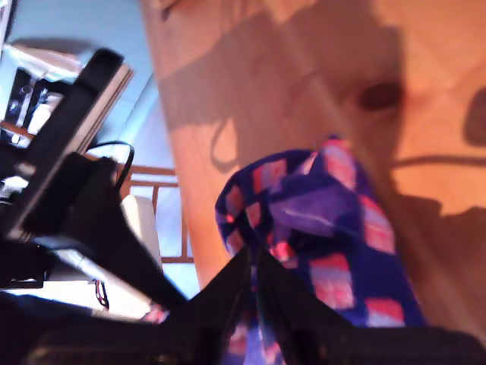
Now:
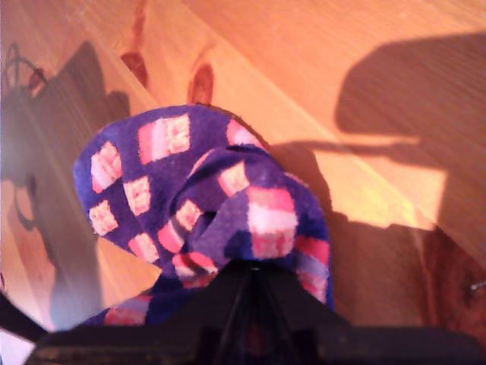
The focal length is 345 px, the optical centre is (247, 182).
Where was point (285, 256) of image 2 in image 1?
moved
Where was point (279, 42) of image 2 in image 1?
out of view
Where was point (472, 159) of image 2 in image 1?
out of view
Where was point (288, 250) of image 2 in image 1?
moved
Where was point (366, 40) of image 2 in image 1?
out of view
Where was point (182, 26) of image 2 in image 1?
out of view
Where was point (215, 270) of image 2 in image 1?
moved
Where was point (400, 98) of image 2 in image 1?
out of view
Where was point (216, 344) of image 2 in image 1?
on the gripper
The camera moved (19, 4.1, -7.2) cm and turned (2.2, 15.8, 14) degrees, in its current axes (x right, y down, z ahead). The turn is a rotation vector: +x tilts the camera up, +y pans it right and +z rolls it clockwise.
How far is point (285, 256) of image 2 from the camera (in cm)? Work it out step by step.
Same point in image 1: it moved, so can't triangulate
Depth: about 10.2 cm
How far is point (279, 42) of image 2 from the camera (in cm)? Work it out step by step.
Same point in image 1: out of view, so can't triangulate
Depth: about 12.5 cm
